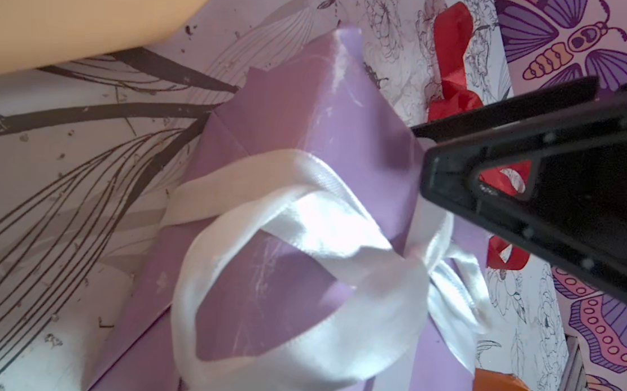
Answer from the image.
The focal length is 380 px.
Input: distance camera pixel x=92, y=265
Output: 5.1 in
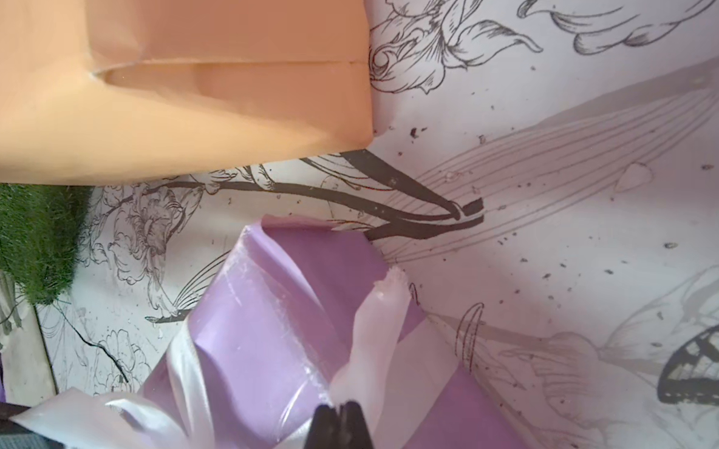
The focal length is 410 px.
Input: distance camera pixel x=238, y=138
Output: 6.2 in
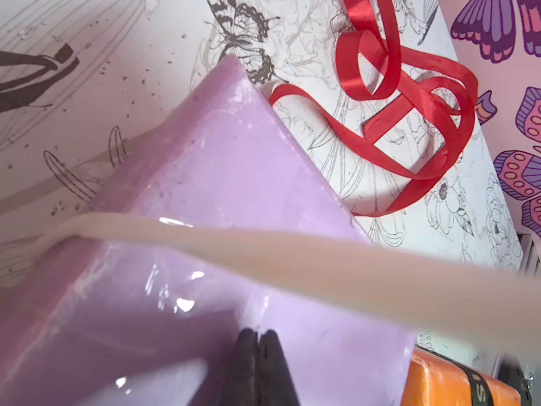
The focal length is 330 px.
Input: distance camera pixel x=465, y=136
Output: 14.5 in
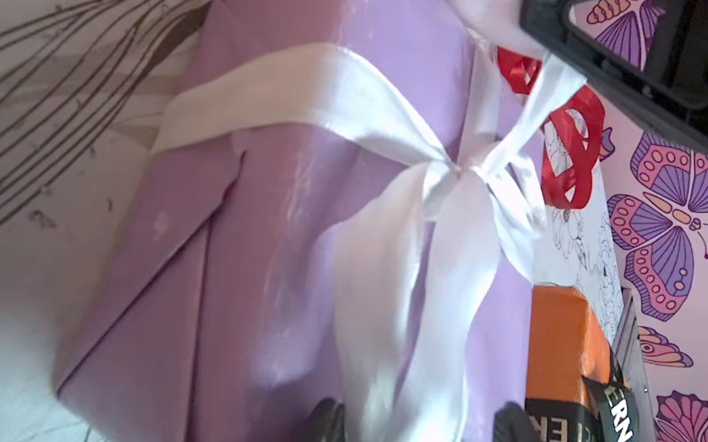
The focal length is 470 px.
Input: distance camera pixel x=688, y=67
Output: 5.5 in
